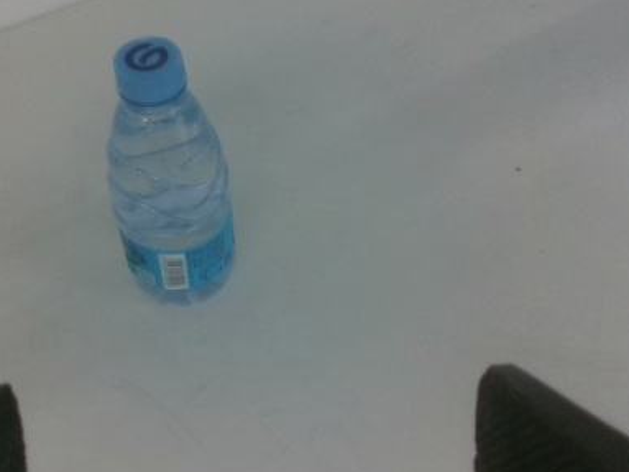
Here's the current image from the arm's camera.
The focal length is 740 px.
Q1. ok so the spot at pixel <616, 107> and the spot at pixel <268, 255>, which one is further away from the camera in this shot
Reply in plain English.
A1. It would be the spot at pixel <616, 107>.

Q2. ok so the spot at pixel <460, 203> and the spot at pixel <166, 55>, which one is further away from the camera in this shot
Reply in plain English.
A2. It would be the spot at pixel <460, 203>.

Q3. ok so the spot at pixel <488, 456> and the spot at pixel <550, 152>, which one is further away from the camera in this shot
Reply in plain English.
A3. It would be the spot at pixel <550, 152>.

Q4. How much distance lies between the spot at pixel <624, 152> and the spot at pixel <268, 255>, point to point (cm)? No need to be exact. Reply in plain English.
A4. About 26 centimeters apart.

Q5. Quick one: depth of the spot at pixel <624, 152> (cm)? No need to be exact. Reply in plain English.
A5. 53 centimeters.

